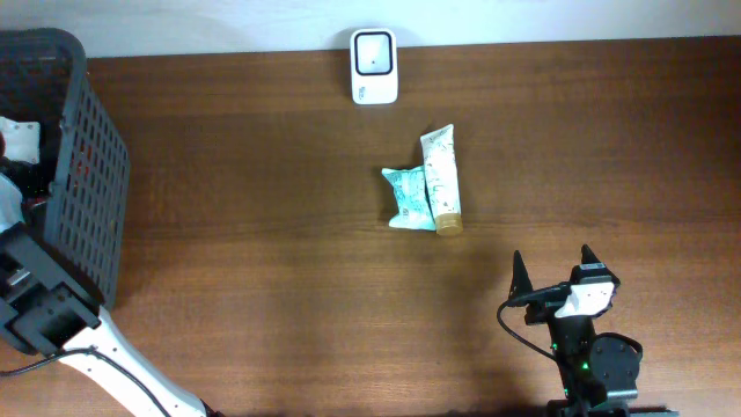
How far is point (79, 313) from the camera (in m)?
0.583
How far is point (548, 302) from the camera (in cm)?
69.7
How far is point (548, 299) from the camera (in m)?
0.700
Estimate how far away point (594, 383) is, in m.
0.614
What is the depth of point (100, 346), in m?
0.603
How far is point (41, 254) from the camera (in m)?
0.560
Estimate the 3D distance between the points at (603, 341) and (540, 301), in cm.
10.5
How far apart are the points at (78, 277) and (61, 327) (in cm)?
5.7
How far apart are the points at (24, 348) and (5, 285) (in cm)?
7.6
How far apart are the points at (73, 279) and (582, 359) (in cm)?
58.2
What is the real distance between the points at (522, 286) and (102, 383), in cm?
53.4
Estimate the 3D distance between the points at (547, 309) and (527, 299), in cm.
3.0
